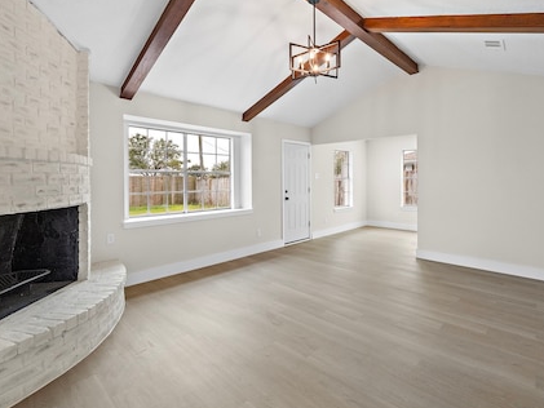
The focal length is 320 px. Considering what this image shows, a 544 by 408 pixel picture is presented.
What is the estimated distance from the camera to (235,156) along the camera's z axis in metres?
5.43

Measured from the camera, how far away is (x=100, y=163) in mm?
3683

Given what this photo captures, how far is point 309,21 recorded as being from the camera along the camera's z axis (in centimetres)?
346

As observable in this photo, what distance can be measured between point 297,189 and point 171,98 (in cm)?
306

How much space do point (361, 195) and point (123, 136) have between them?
6.04 m

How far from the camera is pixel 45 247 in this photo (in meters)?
3.03

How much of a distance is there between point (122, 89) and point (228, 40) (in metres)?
1.38

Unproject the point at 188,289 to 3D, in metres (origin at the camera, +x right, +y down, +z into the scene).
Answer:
(-0.98, 0.98, 3.80)

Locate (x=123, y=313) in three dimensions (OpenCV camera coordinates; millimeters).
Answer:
(-1421, 1030, 3142)

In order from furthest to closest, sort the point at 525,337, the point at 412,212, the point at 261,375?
the point at 412,212 > the point at 525,337 > the point at 261,375

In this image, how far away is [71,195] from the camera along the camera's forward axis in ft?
9.13

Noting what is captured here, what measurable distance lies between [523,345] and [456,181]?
2737 millimetres

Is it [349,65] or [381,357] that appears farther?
[349,65]

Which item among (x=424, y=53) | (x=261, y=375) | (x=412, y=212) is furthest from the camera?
(x=412, y=212)

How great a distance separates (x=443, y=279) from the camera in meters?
4.13

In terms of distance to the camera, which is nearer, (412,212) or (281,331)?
(281,331)

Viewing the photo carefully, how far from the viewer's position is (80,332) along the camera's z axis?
238cm

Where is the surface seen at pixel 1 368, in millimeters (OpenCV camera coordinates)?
(-1549, 936, 1907)

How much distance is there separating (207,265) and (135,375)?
2602 millimetres

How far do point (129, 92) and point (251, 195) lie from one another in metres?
2.47

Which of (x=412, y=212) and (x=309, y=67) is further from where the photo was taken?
(x=412, y=212)

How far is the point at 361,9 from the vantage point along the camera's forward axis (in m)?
3.19

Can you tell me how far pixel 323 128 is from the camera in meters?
6.35
